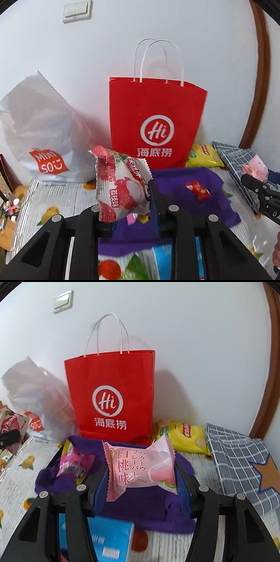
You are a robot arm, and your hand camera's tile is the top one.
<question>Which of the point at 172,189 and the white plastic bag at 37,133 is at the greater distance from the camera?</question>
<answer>The point at 172,189</answer>
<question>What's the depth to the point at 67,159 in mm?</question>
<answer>271 mm</answer>
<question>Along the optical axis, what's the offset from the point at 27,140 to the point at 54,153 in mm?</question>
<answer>56 mm</answer>
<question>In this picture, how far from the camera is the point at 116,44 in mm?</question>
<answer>305 mm</answer>
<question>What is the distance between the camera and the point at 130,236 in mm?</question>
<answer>226 mm</answer>
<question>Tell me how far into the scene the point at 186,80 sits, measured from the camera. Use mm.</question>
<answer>397 mm</answer>
